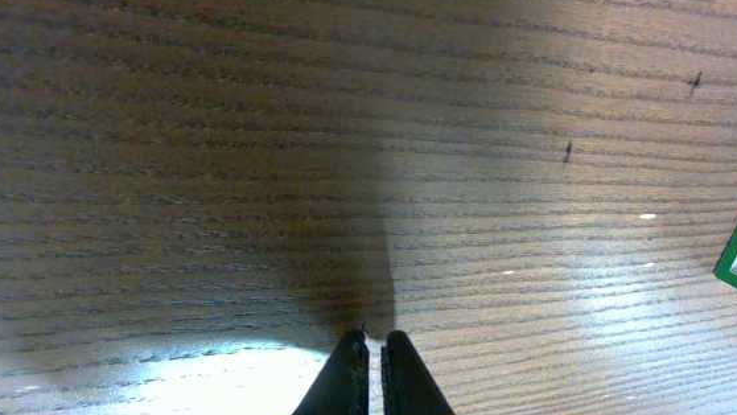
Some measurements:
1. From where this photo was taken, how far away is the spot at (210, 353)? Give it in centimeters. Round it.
9
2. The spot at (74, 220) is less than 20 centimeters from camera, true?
yep
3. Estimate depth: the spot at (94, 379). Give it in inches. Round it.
3
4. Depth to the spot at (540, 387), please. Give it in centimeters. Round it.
13
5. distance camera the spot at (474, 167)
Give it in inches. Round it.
4
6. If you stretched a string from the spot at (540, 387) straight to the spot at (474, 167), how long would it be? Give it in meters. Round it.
0.08
